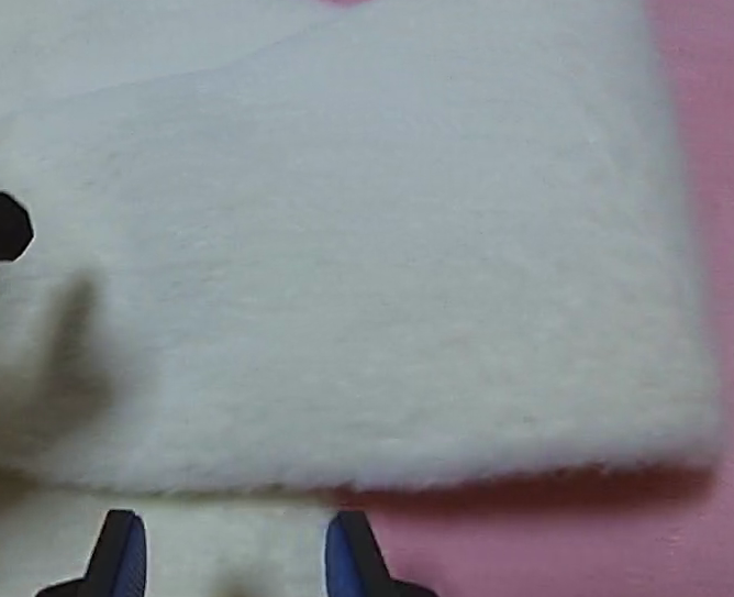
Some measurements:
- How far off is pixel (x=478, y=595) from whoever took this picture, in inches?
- 6.1 inches
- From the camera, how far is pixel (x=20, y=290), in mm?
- 183 millimeters
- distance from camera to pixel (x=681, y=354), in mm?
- 135 millimeters
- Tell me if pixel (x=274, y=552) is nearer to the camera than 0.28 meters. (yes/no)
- Yes
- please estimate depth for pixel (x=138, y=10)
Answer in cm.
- 28.0 centimeters
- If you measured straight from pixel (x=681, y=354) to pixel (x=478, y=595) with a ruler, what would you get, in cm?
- 7.6 centimeters
